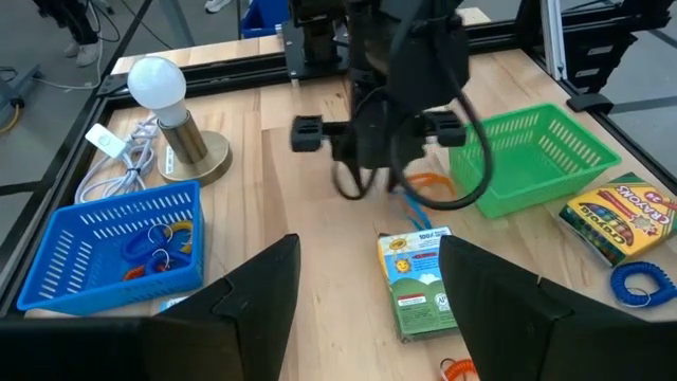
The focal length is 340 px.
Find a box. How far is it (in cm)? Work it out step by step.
Position in the image: (407, 250)
Edge pixels: (412, 233), (429, 336)
Size in pixels = √((429 - 412)² + (336 - 233)²) = 104 px
True size ≈ 9.7 cm
Depth = focal length × true size / size in pixels = 340 × 9.7 / 104 = 31.7 cm
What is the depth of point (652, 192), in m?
0.363
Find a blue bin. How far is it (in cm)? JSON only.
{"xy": [92, 273], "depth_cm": 36.9}
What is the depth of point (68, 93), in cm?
219.2
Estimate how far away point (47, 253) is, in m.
0.330
